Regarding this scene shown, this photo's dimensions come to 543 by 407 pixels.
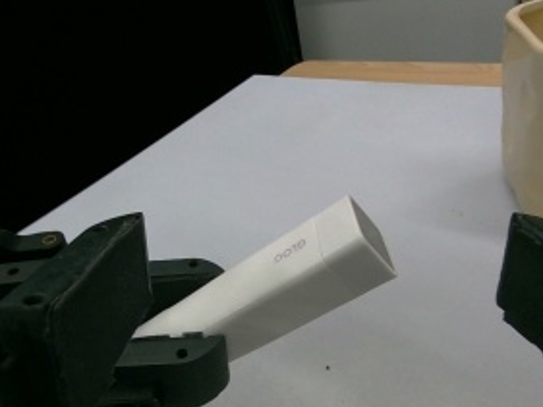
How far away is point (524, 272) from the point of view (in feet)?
0.27

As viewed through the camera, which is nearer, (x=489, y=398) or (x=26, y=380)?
(x=26, y=380)

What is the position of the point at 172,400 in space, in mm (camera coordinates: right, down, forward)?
(-27, 55, 117)

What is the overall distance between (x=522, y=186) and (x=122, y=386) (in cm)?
22.9

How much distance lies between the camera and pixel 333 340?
22.7cm

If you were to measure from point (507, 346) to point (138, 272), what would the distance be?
0.18 meters

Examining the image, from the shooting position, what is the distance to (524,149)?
0.727 ft

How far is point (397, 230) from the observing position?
277 millimetres

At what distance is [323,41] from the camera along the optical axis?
1.73m

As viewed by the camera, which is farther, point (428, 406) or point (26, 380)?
point (428, 406)

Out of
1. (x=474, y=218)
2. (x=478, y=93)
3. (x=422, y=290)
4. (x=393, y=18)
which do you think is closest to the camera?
(x=422, y=290)

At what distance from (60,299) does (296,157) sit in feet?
1.11

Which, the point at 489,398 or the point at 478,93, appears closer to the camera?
the point at 489,398

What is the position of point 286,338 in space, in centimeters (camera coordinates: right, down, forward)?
(0.9, 7.7, 23.8)

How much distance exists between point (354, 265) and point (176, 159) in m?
0.39

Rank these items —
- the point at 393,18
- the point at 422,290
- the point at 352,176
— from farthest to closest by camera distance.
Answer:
the point at 393,18
the point at 352,176
the point at 422,290

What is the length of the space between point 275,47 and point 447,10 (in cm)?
58.1

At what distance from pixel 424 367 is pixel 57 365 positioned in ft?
0.60

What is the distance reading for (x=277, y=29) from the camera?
1.45m

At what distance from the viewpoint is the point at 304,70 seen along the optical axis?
0.62 metres

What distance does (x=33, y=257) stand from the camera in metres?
0.15

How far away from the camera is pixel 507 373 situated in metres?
0.18

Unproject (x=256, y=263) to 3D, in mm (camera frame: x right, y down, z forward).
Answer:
(-4, 17, 117)
